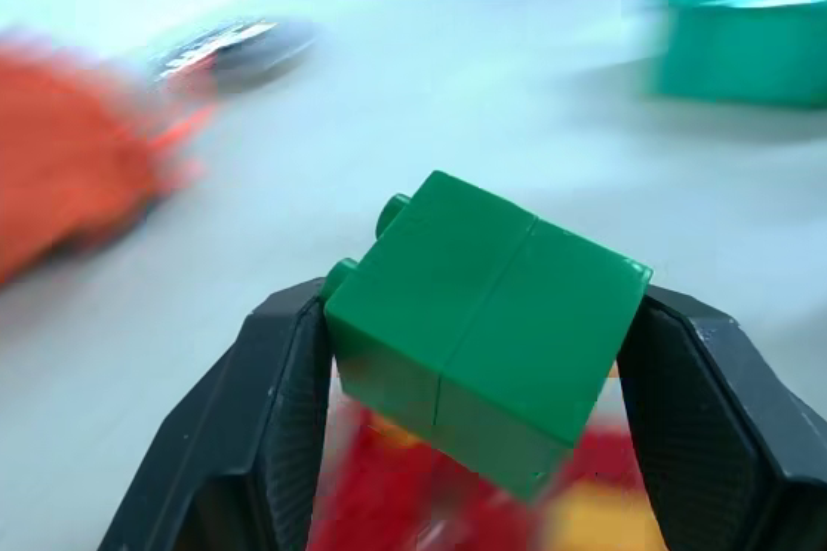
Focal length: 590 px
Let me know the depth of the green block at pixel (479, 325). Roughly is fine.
~9 cm

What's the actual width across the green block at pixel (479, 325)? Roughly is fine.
~5 cm

